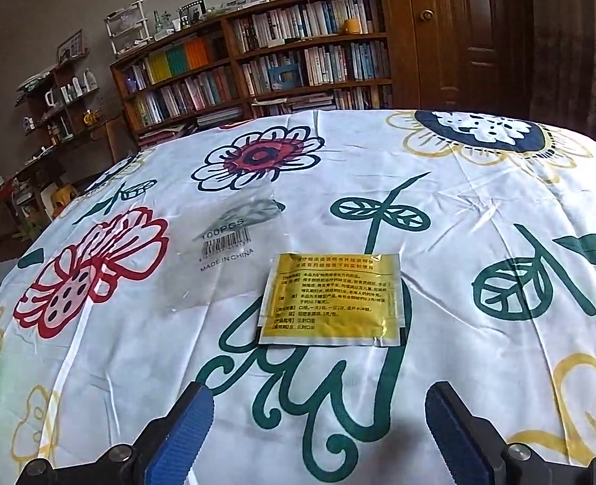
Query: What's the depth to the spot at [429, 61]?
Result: The depth is 1511 millimetres.
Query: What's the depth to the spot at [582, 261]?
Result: The depth is 147 millimetres.
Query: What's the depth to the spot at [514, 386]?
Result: The depth is 108 millimetres.
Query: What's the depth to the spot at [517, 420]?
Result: The depth is 96 millimetres.
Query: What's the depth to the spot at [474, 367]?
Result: The depth is 121 millimetres.
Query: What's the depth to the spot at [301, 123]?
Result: The depth is 392 millimetres.
